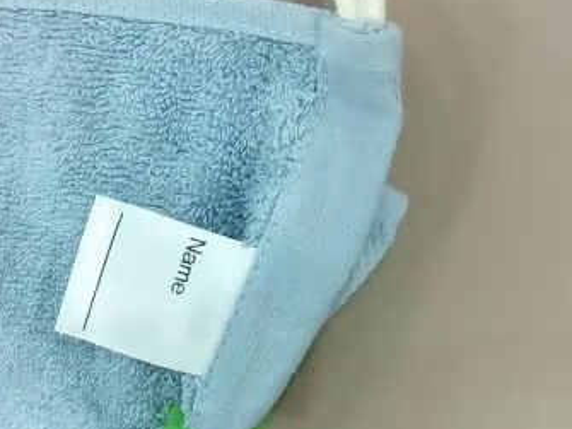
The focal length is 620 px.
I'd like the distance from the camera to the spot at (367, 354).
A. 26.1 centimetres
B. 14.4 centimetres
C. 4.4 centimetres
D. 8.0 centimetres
B. 14.4 centimetres
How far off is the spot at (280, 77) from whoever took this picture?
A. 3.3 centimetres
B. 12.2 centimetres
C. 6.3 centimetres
B. 12.2 centimetres
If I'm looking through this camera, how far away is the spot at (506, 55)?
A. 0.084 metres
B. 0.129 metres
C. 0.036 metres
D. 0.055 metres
B. 0.129 metres
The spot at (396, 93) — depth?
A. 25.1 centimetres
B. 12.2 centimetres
B. 12.2 centimetres
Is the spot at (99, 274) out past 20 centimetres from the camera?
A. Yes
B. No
B. No
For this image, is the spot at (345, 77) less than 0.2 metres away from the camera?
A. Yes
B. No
A. Yes
